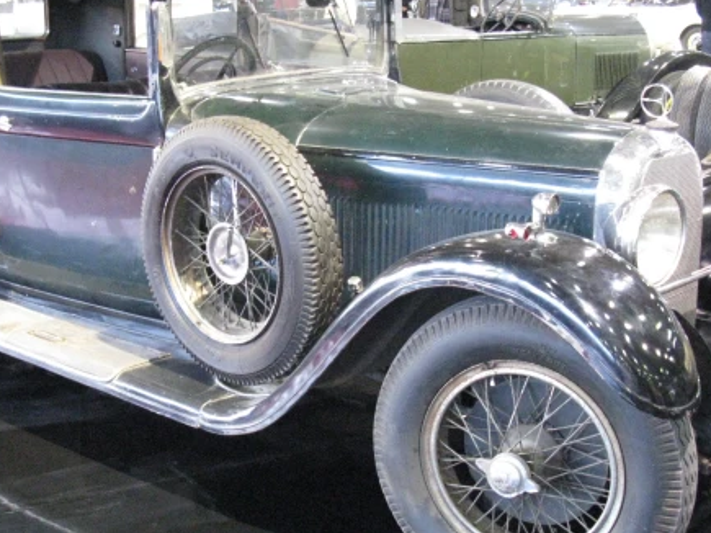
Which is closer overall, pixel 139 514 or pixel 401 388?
pixel 401 388

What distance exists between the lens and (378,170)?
3.48 meters

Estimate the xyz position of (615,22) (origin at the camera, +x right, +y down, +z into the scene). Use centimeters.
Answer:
(260, -245, 1107)

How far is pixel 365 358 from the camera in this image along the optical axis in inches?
131

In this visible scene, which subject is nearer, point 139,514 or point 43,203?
point 139,514

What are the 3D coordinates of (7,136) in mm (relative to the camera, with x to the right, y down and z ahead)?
(-1367, -510, 4311)

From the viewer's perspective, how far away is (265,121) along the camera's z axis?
3.73 m

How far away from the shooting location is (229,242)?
3.64m

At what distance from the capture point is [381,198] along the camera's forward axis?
351cm

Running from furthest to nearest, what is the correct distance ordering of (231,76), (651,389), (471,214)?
1. (231,76)
2. (471,214)
3. (651,389)

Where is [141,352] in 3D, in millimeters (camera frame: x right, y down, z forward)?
(-783, 314, 4017)

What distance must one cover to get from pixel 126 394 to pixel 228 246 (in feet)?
2.00

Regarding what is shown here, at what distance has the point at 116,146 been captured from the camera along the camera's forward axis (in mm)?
3946

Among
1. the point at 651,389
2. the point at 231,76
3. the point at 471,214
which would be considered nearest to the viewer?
the point at 651,389

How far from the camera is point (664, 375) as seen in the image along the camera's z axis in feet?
8.61

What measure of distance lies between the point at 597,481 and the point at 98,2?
315cm

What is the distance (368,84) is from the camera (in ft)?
14.0

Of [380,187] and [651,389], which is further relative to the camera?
[380,187]

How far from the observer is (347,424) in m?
4.34

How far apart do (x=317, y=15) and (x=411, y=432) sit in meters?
1.99

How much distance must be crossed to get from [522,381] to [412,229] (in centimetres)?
69

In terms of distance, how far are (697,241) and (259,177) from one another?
4.69 ft

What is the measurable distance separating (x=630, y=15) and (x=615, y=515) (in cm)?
940
